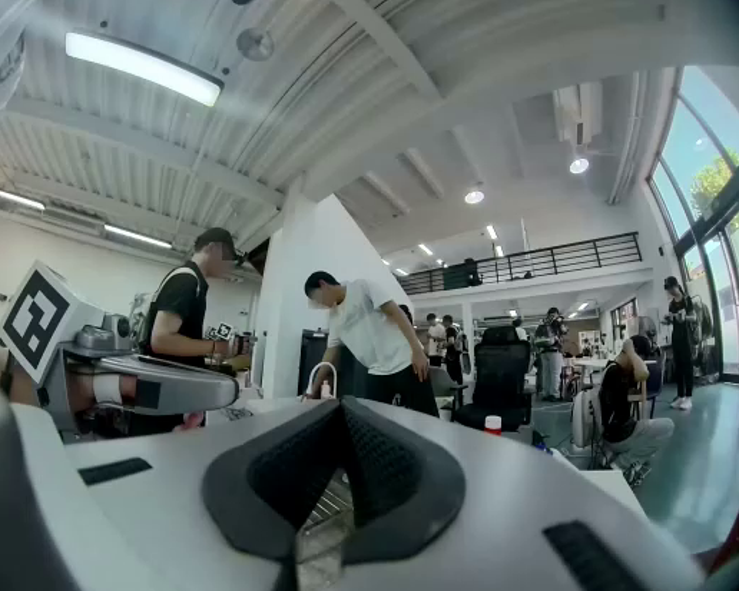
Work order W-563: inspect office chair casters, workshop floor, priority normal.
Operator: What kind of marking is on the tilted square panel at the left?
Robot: A black-and-white blocky marker pattern
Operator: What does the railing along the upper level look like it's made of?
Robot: It looks like it's made of dark-painted metal.
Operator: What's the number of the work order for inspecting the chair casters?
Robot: W-563
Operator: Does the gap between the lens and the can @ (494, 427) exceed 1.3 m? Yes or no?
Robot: no
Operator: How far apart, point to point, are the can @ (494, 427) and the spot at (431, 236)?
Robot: 6.66 m
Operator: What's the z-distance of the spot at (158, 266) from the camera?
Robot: 2.97 m
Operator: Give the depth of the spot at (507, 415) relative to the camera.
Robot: 1.36 m
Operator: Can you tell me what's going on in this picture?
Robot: It's a wide-angle view over a gripper's dark jaws into a bright, high-ceilinged workspace where several people are standing, working or sitting, with tall windows on the right.
